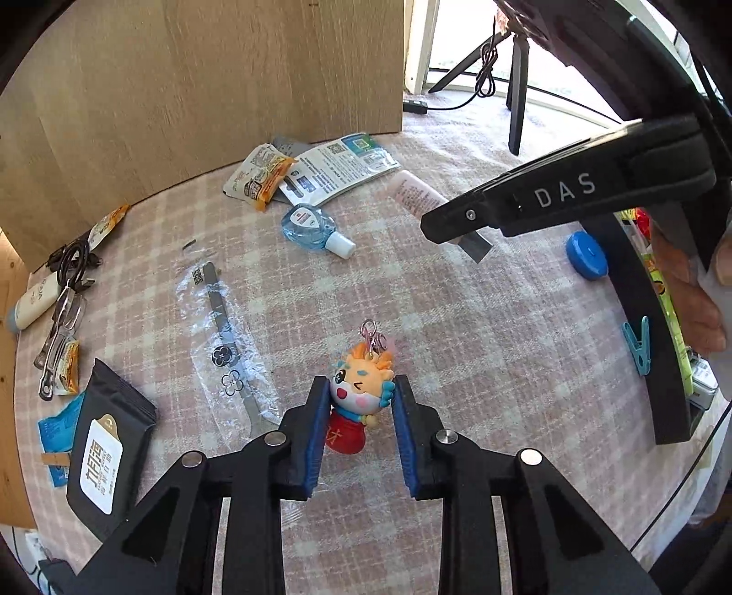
Query: Order the small orange cartoon doll keychain near 358,398 and the wrapped metal strip near 224,329 by distance to the camera: which is closest?
Result: small orange cartoon doll keychain
Query: The blue lid near 587,256 is how far from the camera? [centimeters] A rough figure will do. Digits only.
Result: 19
Query: Distance of the point at 410,358 from the lens? [centimeters] A rough figure will do. Digits only.
Result: 16
Query: Need depth of the point at 183,267 from the camera. [centimeters] A rough figure will do. Digits only.
Result: 18
